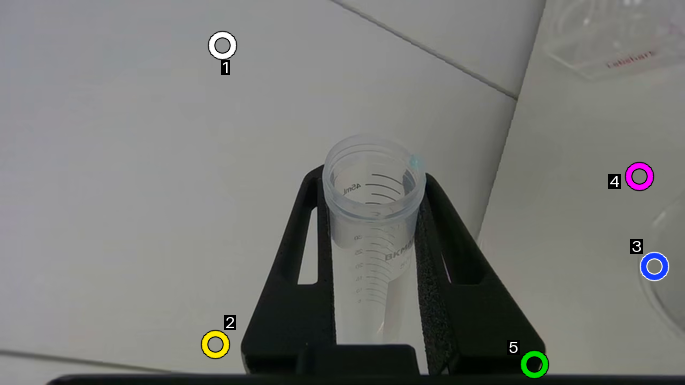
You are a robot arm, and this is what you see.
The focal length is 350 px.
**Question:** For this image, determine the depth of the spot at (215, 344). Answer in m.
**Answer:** 0.326

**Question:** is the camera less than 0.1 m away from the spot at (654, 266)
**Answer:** no

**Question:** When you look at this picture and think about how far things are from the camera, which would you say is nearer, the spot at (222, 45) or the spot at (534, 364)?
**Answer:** spot at (534, 364)

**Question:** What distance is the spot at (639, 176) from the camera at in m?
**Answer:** 0.286

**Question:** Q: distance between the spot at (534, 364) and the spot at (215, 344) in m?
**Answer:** 0.325

